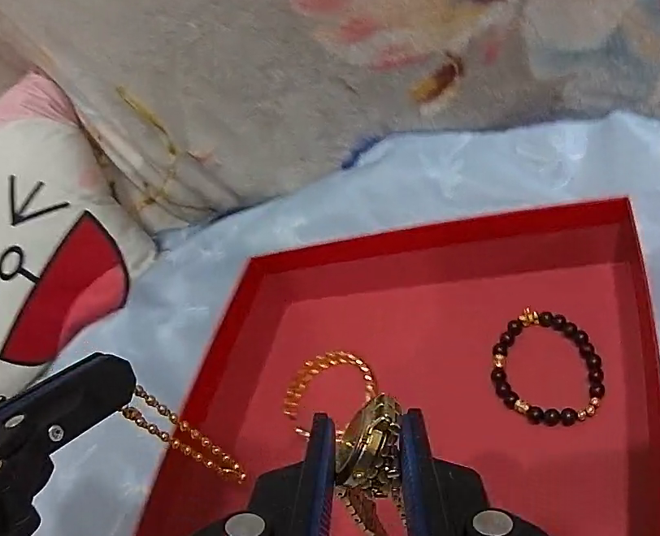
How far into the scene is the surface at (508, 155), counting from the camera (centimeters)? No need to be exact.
33 cm
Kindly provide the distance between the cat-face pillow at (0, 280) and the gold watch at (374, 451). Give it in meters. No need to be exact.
0.51 m
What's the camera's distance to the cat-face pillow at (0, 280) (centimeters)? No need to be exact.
47 cm
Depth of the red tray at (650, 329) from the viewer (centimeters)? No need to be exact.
17 cm
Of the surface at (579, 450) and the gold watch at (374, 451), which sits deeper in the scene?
the surface at (579, 450)
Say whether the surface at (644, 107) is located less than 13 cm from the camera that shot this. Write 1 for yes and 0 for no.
0
